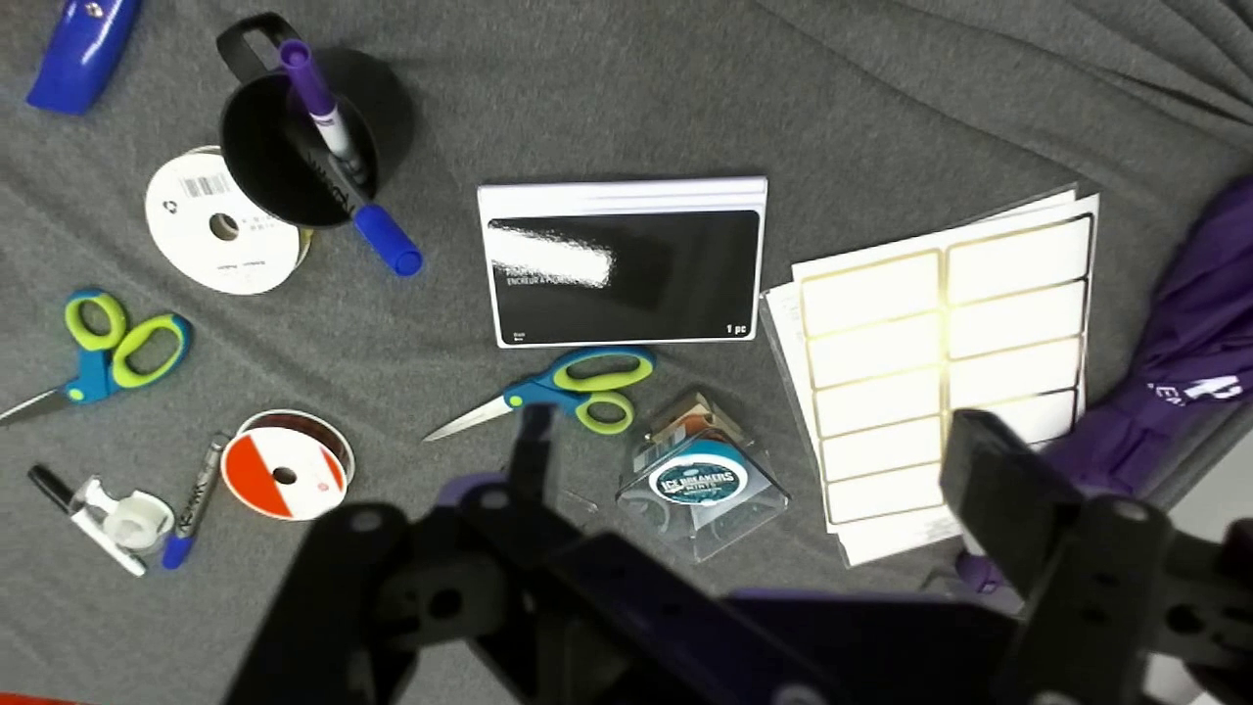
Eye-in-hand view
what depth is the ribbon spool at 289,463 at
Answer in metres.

Maybe 0.602 metres.

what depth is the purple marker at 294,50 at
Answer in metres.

Maybe 0.317 metres.

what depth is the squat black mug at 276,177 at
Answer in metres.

Maybe 0.401 metres.

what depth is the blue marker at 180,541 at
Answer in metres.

Maybe 0.662 metres.

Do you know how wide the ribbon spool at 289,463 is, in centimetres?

That'd be about 9.8 centimetres.

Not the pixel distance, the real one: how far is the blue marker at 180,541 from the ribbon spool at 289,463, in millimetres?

They're about 163 millimetres apart.

